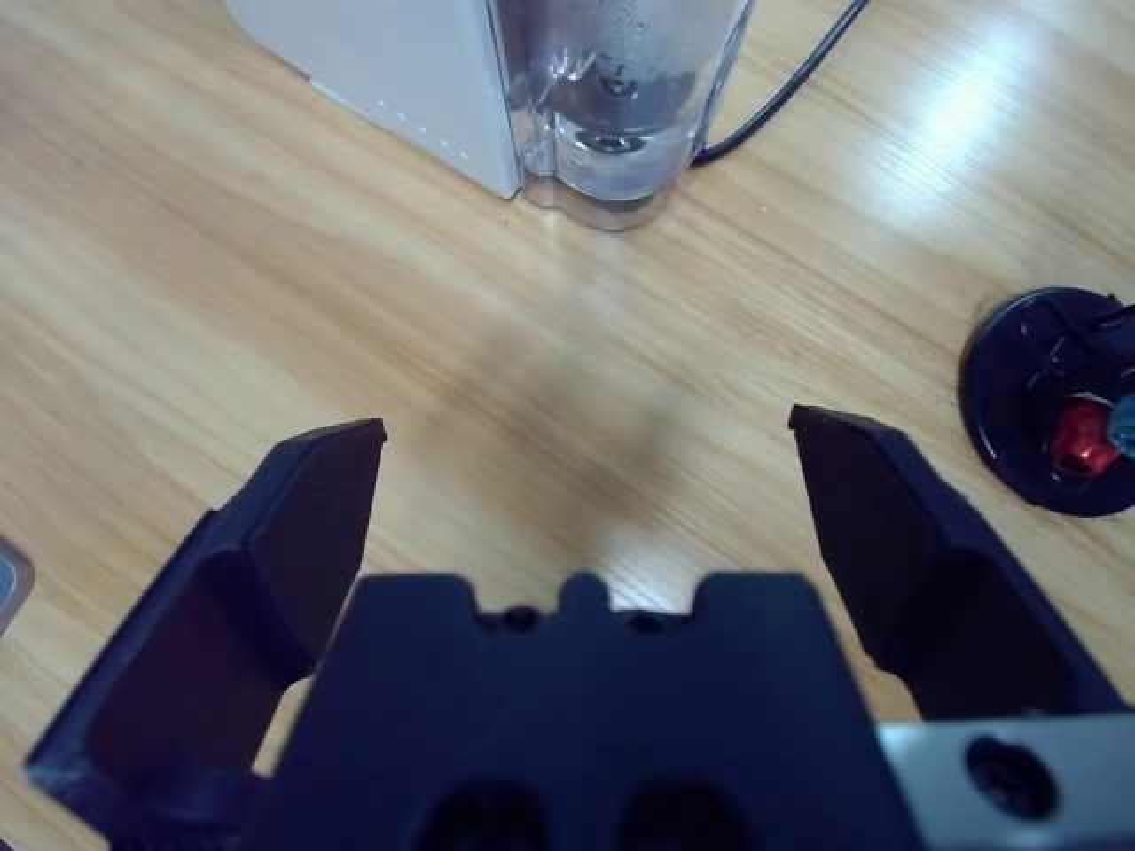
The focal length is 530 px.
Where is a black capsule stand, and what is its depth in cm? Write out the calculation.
Pixel: (1045, 399)
Endpoints: (1047, 289), (1047, 507)
Size in the image = 507 − 289 = 218 px
True size ≈ 10.5 cm
Distance from the camera = focal length × true size ÷ size in the image = 530 × 10.5 ÷ 218 = 25.5 cm
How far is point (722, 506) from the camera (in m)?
0.245
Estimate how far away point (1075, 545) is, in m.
0.244
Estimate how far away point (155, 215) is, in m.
0.261
